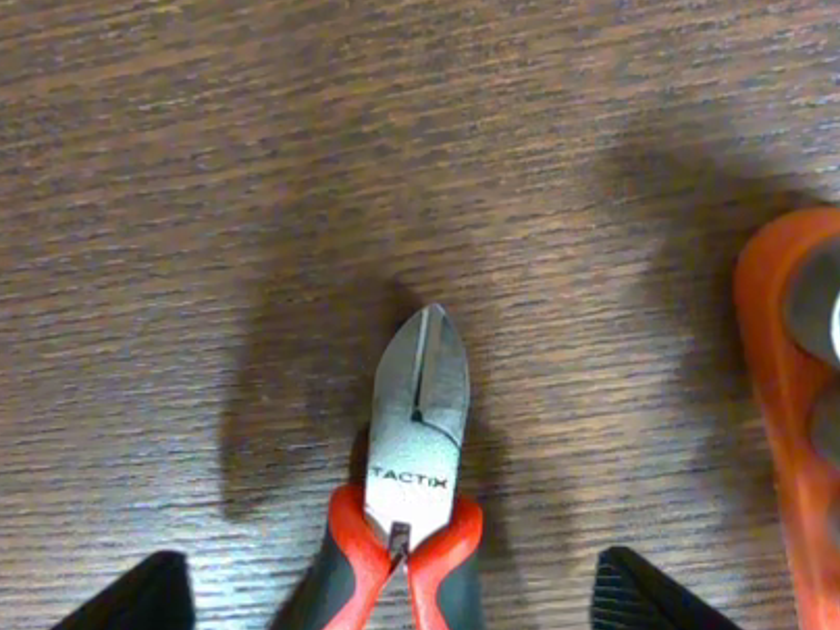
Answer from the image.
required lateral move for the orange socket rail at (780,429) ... right
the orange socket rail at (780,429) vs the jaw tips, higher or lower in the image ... higher
